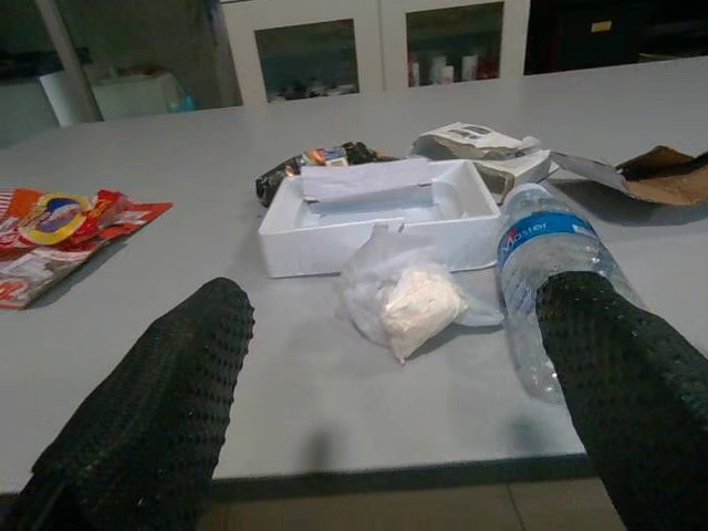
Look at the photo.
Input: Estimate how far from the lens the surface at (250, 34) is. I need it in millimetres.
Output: I'd say 1046 millimeters.
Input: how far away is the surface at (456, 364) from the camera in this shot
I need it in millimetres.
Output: Maybe 215 millimeters.
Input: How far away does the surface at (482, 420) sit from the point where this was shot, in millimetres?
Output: 188 millimeters from the camera.
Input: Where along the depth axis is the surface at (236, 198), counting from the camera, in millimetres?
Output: Looks like 422 millimeters.
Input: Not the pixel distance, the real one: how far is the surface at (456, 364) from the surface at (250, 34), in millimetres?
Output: That's roughly 1062 millimeters.
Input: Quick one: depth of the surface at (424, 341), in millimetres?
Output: The surface at (424, 341) sits about 215 millimeters away.
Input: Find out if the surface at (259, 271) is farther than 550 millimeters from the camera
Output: no
